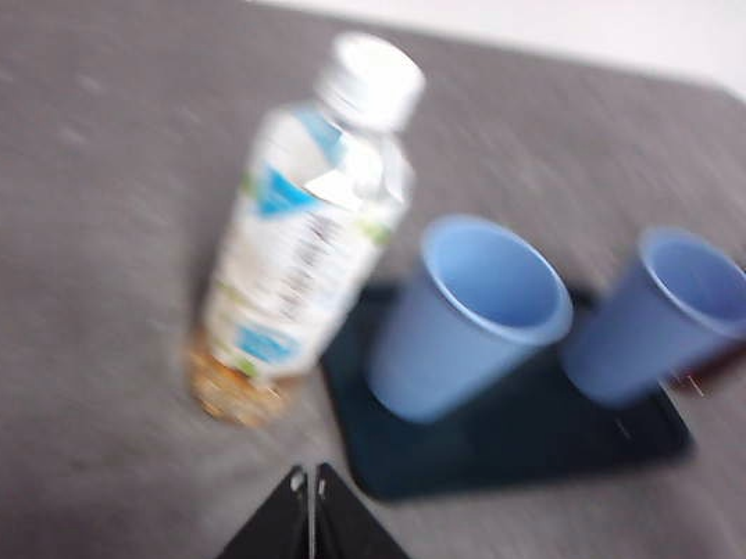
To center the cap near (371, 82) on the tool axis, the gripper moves 0.8 inches right and 3.0 inches up.
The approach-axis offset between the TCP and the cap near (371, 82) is 5.2 inches.
